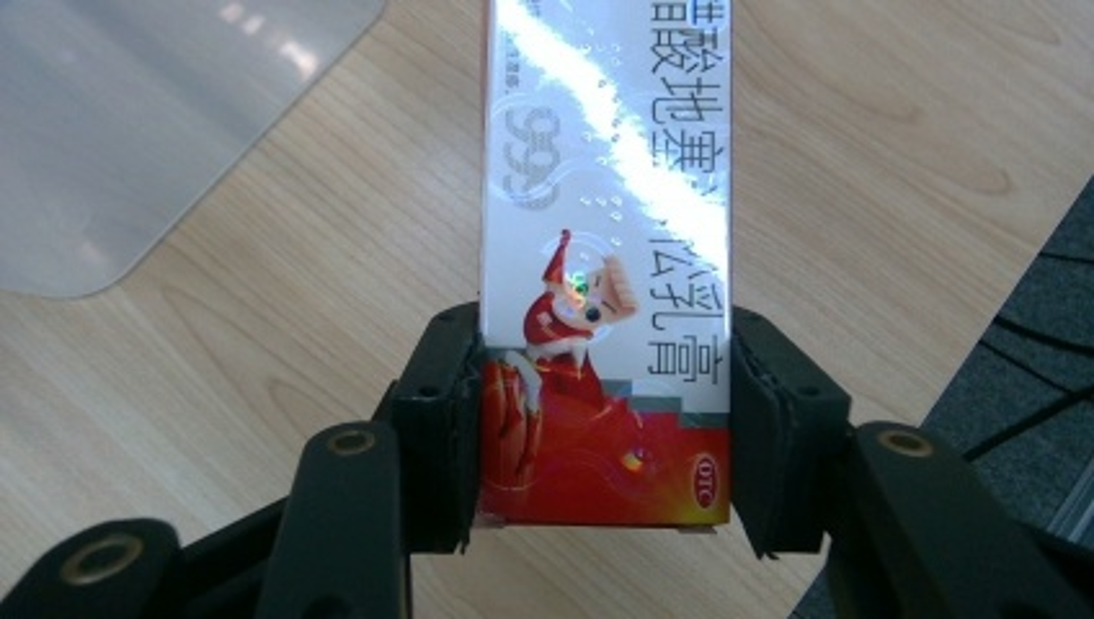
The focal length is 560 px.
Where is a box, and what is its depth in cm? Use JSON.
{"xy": [605, 186], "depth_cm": 9.1}
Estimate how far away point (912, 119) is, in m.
0.209
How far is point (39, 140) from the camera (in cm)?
19.6
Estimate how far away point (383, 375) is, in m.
0.188
